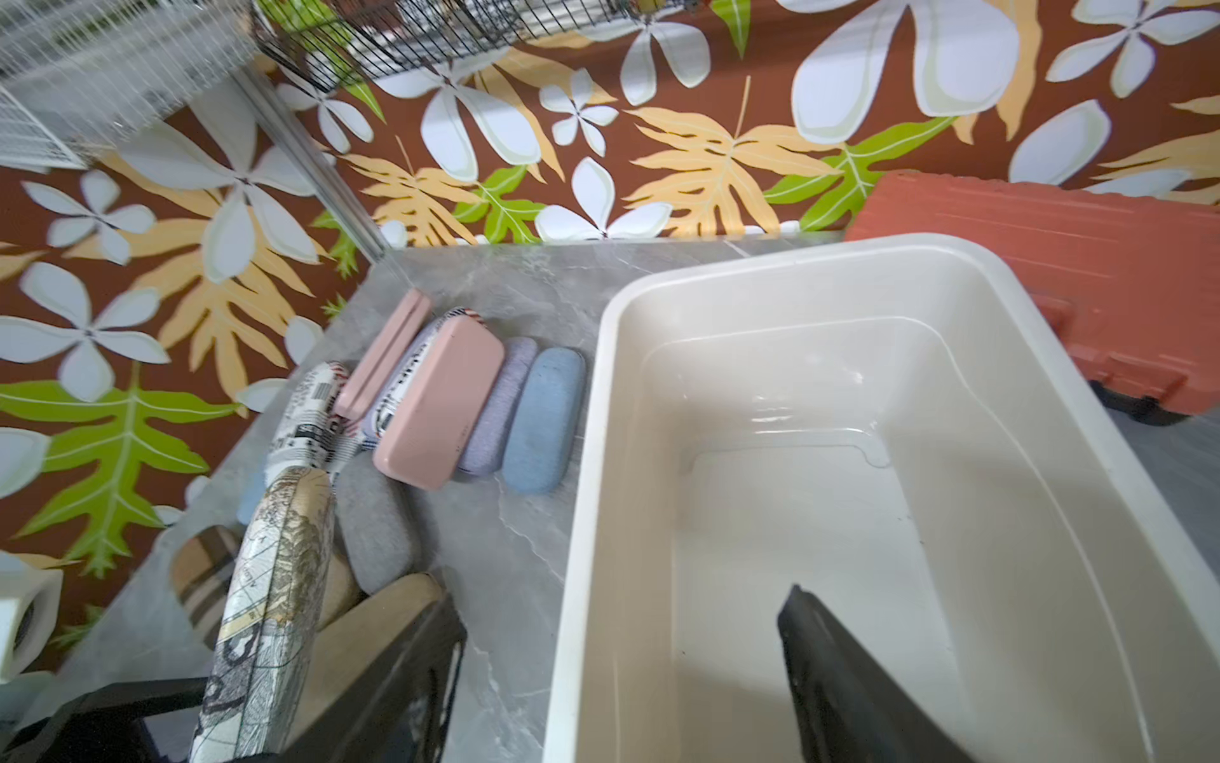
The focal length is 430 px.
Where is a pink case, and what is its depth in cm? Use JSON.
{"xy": [438, 411], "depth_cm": 42.0}
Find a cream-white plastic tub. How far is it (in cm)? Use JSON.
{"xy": [849, 430], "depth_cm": 37.0}
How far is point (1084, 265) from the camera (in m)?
0.35
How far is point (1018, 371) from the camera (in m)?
0.21
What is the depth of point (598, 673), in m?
0.20
